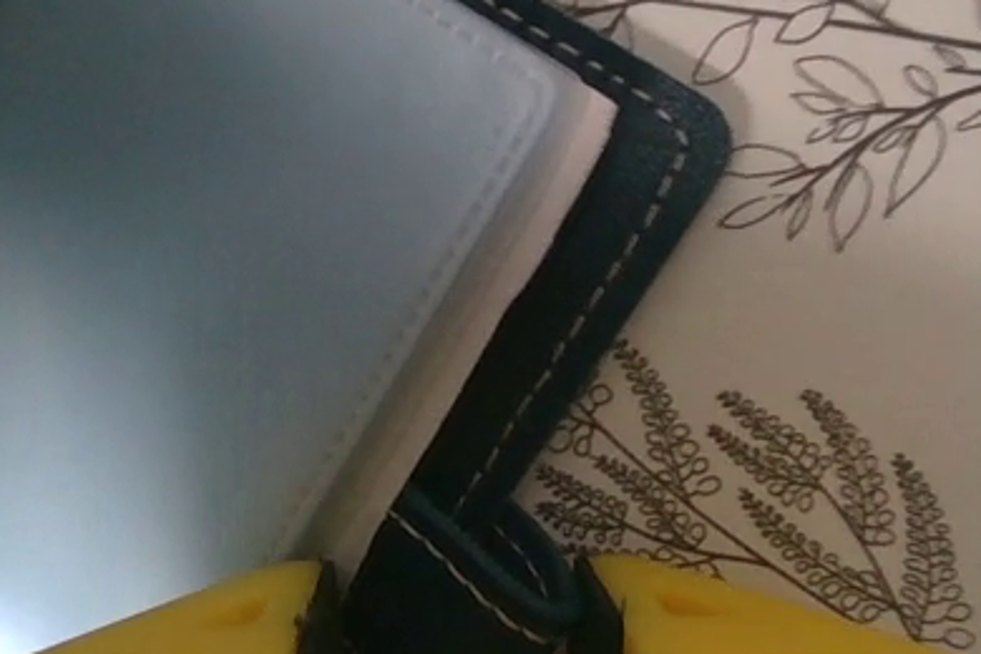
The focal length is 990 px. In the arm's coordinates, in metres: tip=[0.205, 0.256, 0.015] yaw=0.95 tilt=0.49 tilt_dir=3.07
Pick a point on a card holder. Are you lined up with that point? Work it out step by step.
Card holder: at (142, 207)
Spot straight below the gripper: (462, 602)
Error right in the image: about -0.030 m
Error up in the image: about 0.039 m
Image right, in the arm's axes = (cos(yaw), sin(yaw)) = (cos(0.95), sin(0.95)) = (0.582, 0.813)
Image up, in the arm's axes = (-sin(yaw), cos(yaw)) = (-0.813, 0.582)
Move = error right * image right + error up * image up = -0.030 * (0.582, 0.813) + 0.039 * (-0.813, 0.582) = (-0.049, -0.002) m
New position = tip + move = (0.205, 0.256) + (-0.049, -0.002) = (0.156, 0.254) m
Length of the move = sqrt((-0.049)^2 + (-0.002)^2) = 0.049 m
Lined up (within 0.02 m)? 0.049 >= 0.02, so no
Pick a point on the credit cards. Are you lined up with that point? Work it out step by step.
Credit cards: at (579, 157)
Spot straight below the gripper: (462, 602)
Error right in the image: about 0.012 m
Error up in the image: about 0.042 m
Image right, in the arm's axes = (cos(yaw), sin(yaw)) = (cos(0.95), sin(0.95)) = (0.582, 0.813)
Image up, in the arm's axes = (-sin(yaw), cos(yaw)) = (-0.813, 0.582)
Move = error right * image right + error up * image up = 0.012 * (0.582, 0.813) + 0.042 * (-0.813, 0.582) = (-0.027, 0.034) m
New position = tip + move = (0.205, 0.256) + (-0.027, 0.034) = (0.178, 0.290) m
Length of the move = sqrt((-0.027)^2 + 0.034^2) = 0.043 m
Lined up (within 0.02 m)? 0.043 >= 0.02, so no
